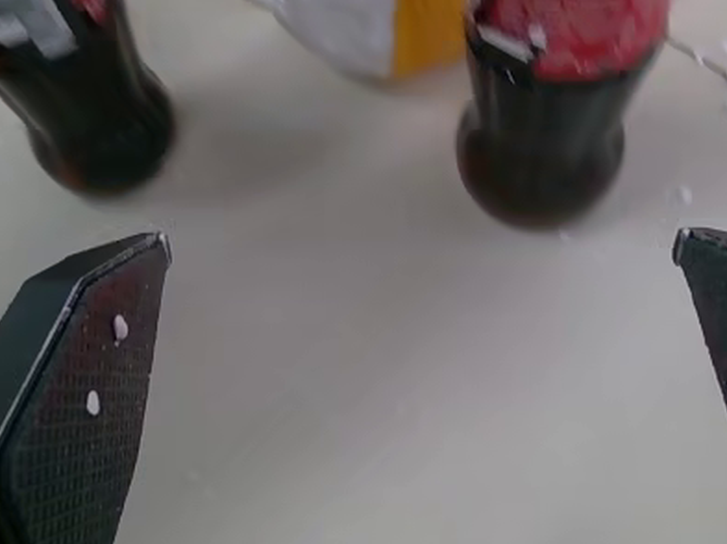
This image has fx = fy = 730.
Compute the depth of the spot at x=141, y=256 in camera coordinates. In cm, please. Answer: I'd estimate 9.0 centimetres.
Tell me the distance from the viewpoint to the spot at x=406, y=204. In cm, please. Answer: Approximately 27.7 centimetres.
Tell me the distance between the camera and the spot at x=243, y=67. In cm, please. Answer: Roughly 31.5 centimetres.
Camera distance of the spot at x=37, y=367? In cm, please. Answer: Close to 6.5 centimetres.
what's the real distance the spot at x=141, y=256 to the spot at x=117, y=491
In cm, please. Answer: roughly 2.8 centimetres
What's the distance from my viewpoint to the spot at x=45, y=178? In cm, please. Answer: 29.1 centimetres from the camera.
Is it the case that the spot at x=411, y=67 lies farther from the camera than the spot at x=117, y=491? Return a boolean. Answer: true
